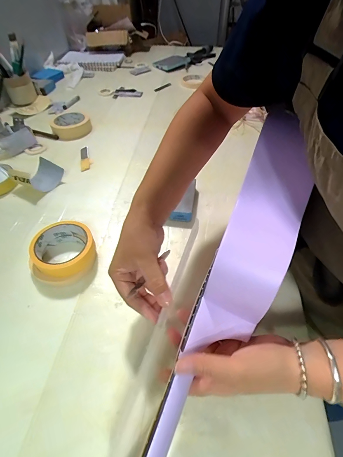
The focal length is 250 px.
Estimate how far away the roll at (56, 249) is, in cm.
40.9
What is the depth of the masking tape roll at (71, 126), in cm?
67.2
